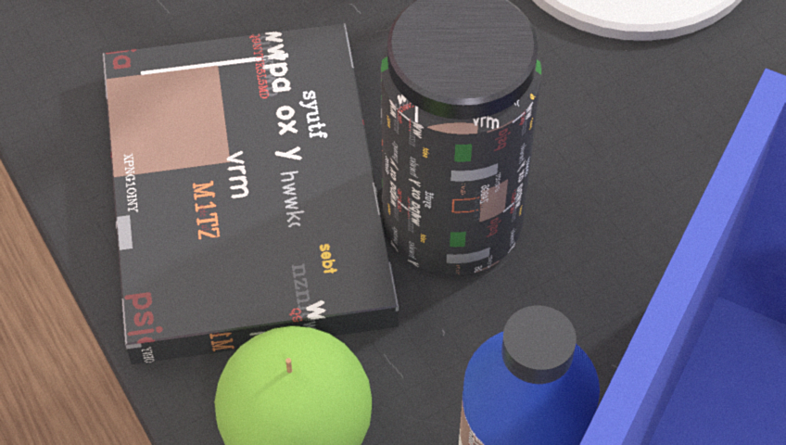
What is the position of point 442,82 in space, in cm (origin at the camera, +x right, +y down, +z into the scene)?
(2.2, -6.4, 71.0)

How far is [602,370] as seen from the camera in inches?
31.50

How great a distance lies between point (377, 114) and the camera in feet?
2.916

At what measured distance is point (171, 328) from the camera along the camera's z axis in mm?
788

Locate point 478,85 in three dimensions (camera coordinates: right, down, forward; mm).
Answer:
(39, -62, 709)

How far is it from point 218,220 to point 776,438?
0.305m

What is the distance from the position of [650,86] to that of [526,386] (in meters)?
0.301

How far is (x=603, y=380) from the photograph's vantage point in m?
0.797

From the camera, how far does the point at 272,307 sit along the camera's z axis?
0.795 metres

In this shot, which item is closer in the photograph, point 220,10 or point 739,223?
point 739,223

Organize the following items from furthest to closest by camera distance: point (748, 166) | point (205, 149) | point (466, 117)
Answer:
point (205, 149), point (466, 117), point (748, 166)

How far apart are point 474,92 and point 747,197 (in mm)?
132

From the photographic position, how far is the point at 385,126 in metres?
0.758

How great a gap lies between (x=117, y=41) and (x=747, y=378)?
1.336 ft

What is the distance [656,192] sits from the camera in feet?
2.821

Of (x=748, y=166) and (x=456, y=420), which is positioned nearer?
(x=748, y=166)

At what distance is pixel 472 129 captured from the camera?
719 mm
